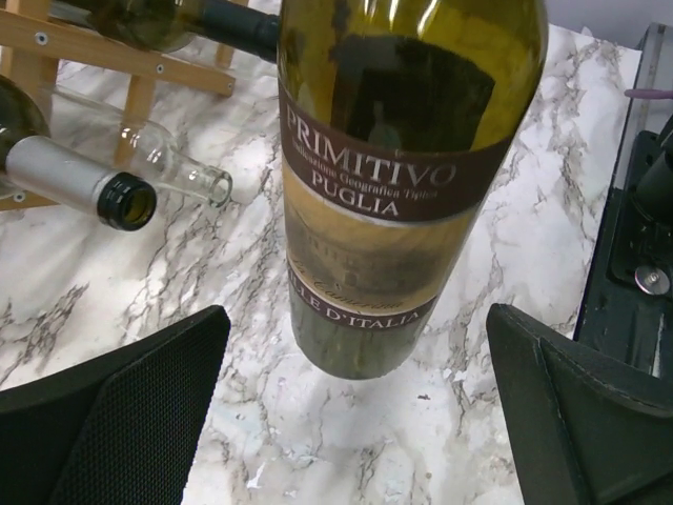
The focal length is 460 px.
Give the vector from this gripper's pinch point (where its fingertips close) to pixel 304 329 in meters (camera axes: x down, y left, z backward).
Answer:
(0.016, 0.022, -0.072)

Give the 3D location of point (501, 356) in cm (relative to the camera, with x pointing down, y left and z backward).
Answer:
(3.1, -5.0, -13.3)

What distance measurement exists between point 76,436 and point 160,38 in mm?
319

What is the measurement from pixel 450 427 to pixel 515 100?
0.27 meters

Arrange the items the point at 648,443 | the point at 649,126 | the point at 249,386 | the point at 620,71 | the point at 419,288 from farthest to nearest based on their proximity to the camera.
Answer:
the point at 620,71, the point at 649,126, the point at 249,386, the point at 419,288, the point at 648,443

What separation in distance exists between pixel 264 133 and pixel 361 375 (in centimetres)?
31.5

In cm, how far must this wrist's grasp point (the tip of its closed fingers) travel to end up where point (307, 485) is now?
20.8

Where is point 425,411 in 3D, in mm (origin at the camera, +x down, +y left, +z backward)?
(117, -65, -327)

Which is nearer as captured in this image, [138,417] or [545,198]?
[138,417]

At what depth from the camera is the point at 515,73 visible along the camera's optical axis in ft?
0.35

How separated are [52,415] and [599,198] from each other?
469 millimetres

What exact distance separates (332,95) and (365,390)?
0.872 feet

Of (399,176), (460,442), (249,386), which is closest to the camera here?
(399,176)

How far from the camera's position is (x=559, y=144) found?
1.509 feet

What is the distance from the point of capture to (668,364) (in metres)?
0.33

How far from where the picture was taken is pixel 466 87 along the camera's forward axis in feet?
0.34

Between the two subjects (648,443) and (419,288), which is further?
(419,288)

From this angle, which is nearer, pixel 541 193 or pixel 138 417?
pixel 138 417

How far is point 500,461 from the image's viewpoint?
1.009ft

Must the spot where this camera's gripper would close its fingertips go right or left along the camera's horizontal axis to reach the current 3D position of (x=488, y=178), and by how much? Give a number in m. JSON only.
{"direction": "right", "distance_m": 0.038}

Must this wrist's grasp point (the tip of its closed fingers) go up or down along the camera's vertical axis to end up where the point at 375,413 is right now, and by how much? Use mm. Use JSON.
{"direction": "down", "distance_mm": 97}

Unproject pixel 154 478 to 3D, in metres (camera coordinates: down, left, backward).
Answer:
(0.049, 0.040, -0.102)

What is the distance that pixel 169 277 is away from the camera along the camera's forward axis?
390mm

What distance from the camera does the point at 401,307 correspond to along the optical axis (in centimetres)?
17.6

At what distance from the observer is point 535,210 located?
41.8cm

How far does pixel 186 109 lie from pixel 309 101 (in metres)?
0.42

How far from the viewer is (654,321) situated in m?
0.35
